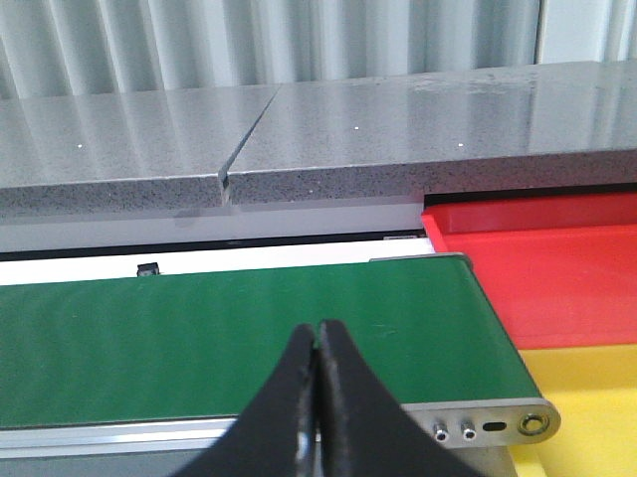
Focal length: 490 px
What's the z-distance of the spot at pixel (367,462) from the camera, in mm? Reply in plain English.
63 mm or so.
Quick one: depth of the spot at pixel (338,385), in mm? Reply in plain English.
The depth is 85 mm.
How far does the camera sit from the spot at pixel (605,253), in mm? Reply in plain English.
Its depth is about 496 mm.
